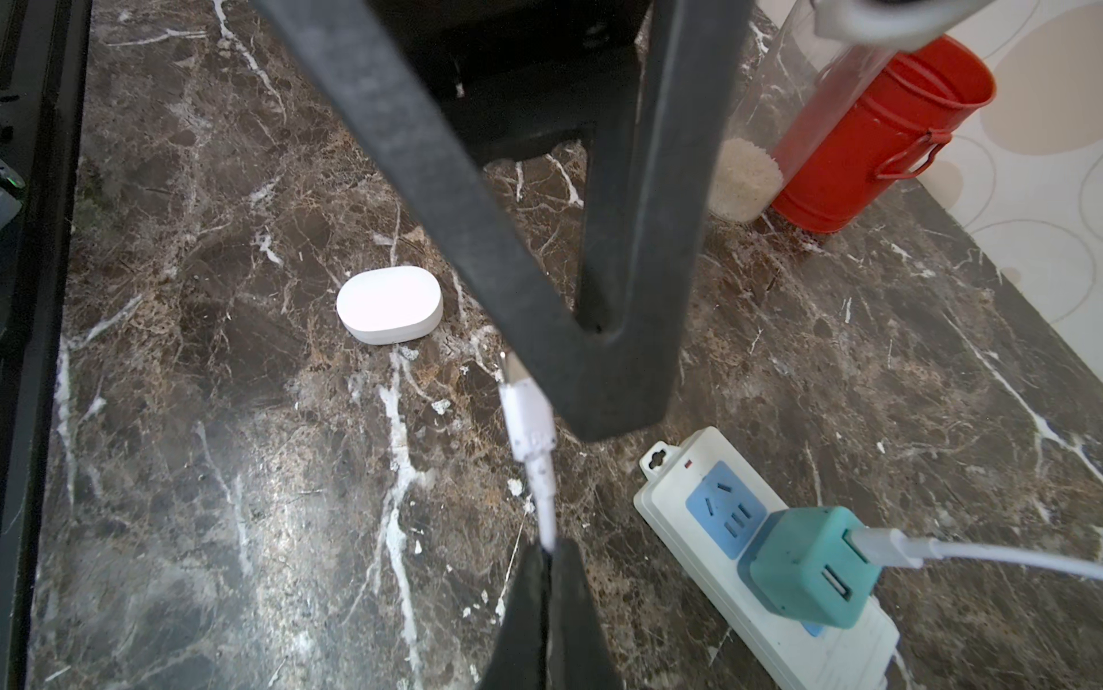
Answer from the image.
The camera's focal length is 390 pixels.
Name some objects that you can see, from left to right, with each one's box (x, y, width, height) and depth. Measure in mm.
white power strip: [634, 427, 265, 263], 181 mm
teal usb charger: [738, 507, 144, 121], 156 mm
red metal bucket: [772, 36, 224, 198], 264 mm

